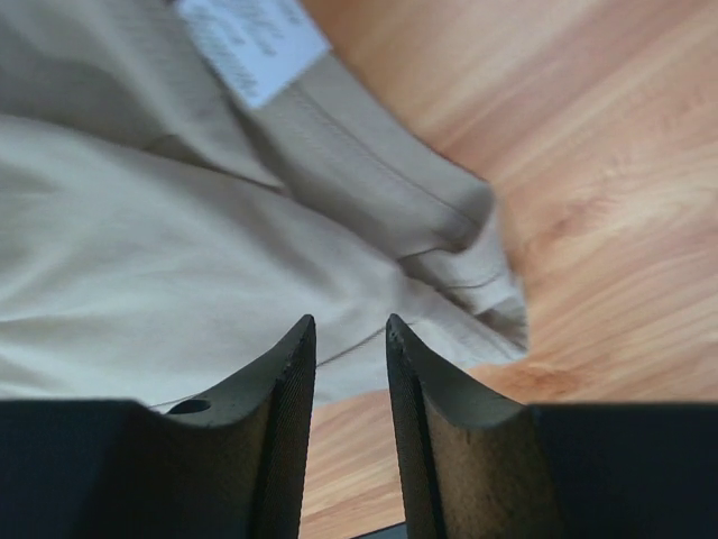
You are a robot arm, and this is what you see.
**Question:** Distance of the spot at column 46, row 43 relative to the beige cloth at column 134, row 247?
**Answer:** 7.1 cm

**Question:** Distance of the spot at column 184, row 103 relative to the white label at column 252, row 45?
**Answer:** 2.9 cm

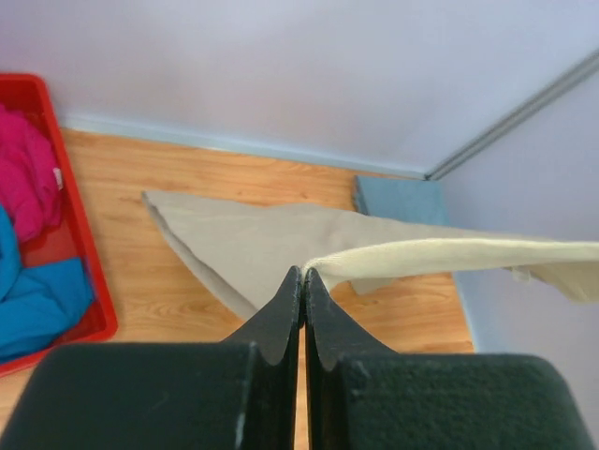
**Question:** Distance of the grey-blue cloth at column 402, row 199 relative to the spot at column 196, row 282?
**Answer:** 54.2 cm

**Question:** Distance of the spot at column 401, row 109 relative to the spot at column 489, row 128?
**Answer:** 27.6 cm

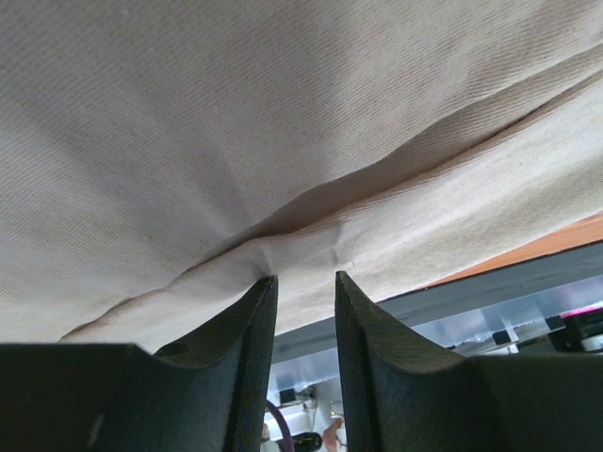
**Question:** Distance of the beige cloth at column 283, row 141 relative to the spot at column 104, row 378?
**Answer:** 5.6 cm

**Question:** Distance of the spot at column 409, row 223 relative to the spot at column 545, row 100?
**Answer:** 5.3 cm

